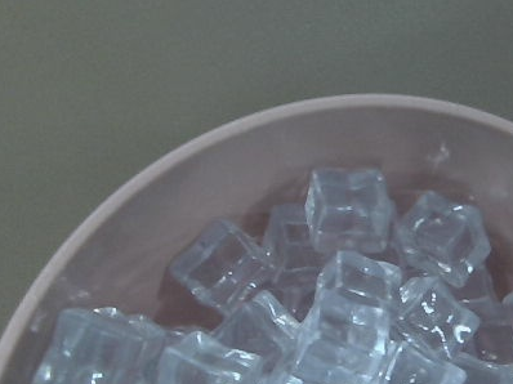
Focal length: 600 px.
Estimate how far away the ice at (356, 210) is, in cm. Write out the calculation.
Actual size ≈ 2.9 cm
Edge pixels: (305, 209), (393, 211)
Apparent size = sqrt((393 - 305)^2 + (211 - 209)^2) = 88 px
Depth = focal length * actual size / apparent size = 600 * 2.9 / 88 = 19.8 cm
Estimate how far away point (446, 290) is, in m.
0.200
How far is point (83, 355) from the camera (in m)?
0.152
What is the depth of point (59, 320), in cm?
14.9
